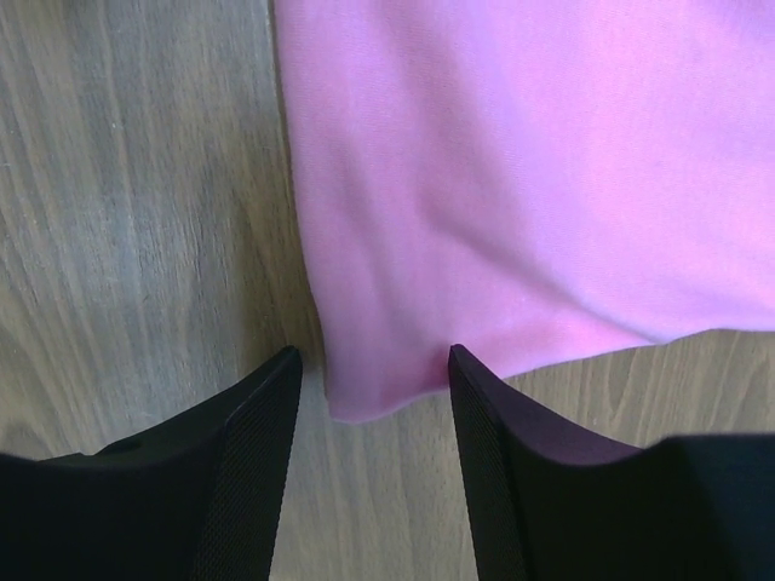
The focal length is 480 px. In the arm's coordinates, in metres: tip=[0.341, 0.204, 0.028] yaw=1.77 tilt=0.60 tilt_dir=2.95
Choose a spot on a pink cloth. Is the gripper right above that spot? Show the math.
Pink cloth: pixel (534, 180)
Where the gripper would land: (369, 349)
Offset right in the image ≈ 0.052 m
Offset up in the image ≈ 0.051 m
Image right, in the arm's axes = (cos(yaw), sin(yaw)) = (cos(1.77), sin(1.77)) = (-0.198, 0.980)
Image up, in the arm's axes = (-sin(yaw), cos(yaw)) = (-0.980, -0.198)
Move = offset right × image right + offset up × image up = 0.052 × (-0.198, 0.980) + 0.051 × (-0.980, -0.198) = (-0.060, 0.041) m
Goal = tip + move = (0.341, 0.204) + (-0.060, 0.041) = (0.281, 0.245) m
Length of the move = √((-0.060)² + 0.041²) = 0.073 m
Lined up (within 0.02 m)? 0.073 ≥ 0.02, so no
